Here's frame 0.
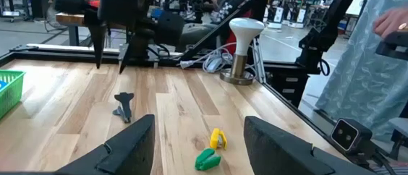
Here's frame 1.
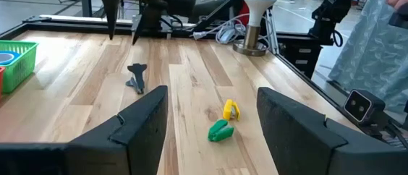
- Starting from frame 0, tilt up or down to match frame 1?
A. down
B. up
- A
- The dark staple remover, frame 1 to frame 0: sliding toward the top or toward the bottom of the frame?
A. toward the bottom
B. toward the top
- A
